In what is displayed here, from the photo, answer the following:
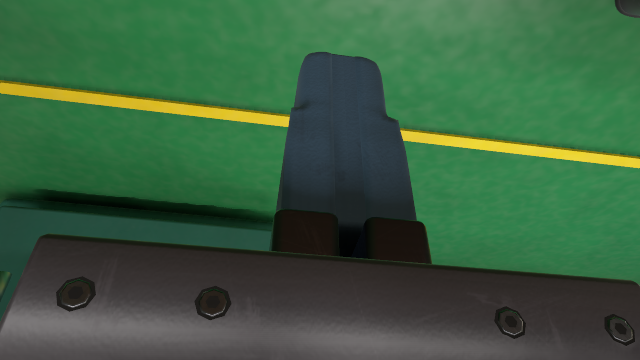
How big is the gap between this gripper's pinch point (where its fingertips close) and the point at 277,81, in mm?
1294

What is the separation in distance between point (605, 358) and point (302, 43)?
127.1 cm

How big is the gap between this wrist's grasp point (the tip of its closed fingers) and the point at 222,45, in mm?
1236

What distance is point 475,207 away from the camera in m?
1.954

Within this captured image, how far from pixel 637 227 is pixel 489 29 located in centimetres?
144.0

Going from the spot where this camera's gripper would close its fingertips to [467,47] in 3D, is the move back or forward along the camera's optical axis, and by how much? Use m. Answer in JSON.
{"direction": "forward", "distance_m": 1.135}

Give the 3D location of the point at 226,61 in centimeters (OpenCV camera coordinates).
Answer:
(-27.3, -34.6, 132.6)

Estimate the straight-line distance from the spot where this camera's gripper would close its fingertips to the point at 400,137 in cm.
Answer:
3.6

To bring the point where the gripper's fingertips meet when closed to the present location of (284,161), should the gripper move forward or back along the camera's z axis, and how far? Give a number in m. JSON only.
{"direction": "back", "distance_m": 0.039}

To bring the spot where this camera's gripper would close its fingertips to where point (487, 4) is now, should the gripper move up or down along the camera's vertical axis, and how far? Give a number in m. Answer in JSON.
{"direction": "up", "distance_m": 0.425}

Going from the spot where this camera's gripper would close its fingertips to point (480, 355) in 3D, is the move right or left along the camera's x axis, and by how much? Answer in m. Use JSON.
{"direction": "right", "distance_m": 0.020}

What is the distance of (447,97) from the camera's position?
4.672 feet

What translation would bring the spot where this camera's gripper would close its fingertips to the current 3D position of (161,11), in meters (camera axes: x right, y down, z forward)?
(-0.419, -0.422, 1.064)

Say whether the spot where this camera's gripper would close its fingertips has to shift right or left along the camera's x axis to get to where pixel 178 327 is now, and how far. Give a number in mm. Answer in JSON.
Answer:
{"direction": "left", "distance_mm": 21}

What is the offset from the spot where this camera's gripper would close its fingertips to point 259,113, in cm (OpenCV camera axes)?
(-20.0, -19.7, 135.3)

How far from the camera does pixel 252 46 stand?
128.0cm

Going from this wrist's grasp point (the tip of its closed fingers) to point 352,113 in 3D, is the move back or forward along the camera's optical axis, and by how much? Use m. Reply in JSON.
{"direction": "back", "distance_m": 0.028}

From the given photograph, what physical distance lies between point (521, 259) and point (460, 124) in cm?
118.0

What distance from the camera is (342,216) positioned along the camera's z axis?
0.083m

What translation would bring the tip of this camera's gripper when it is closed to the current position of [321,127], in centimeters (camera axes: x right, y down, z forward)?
(-0.3, 0.9, -3.4)
